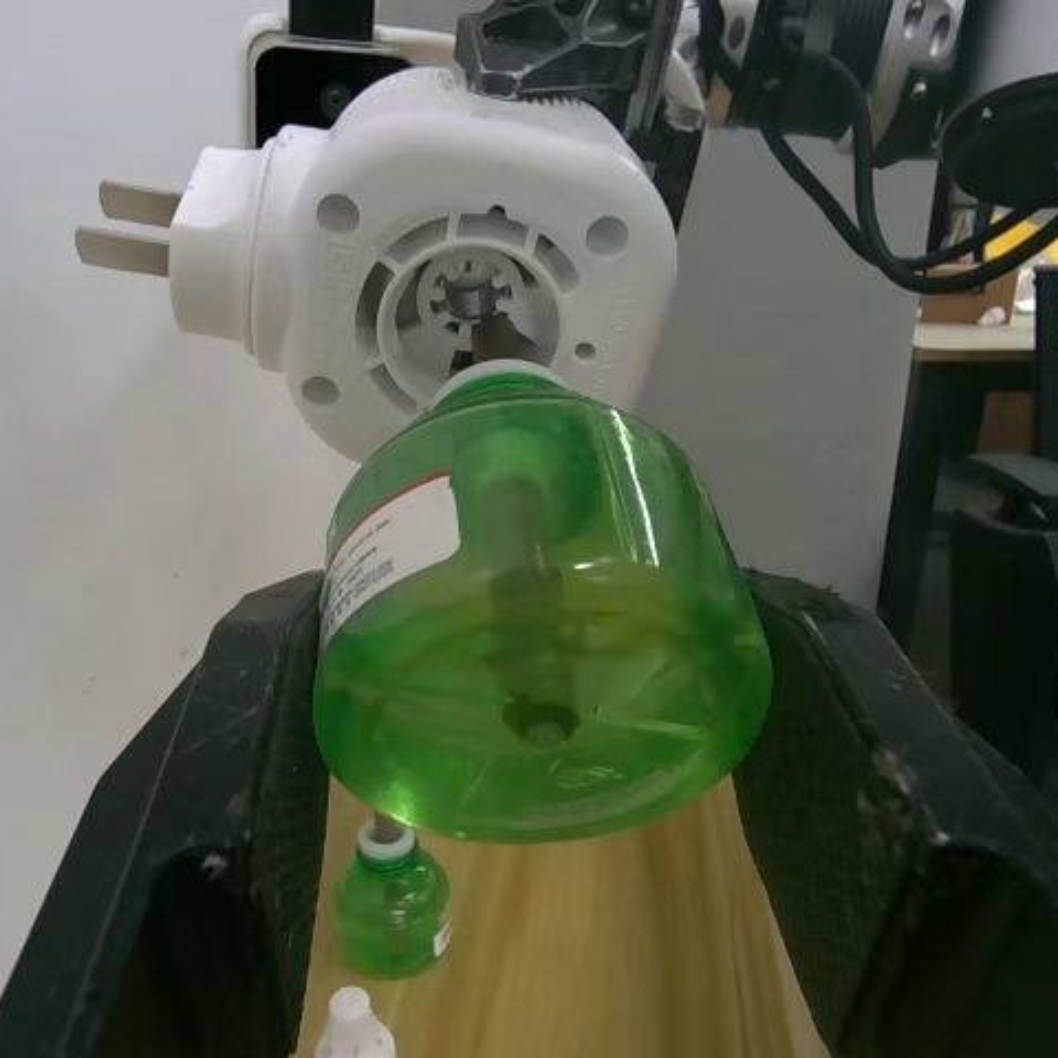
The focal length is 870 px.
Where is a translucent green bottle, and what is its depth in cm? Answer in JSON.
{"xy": [547, 662], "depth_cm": 7.2}
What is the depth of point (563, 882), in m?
0.366
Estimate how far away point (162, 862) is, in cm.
5.8
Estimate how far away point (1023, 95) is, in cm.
24.2
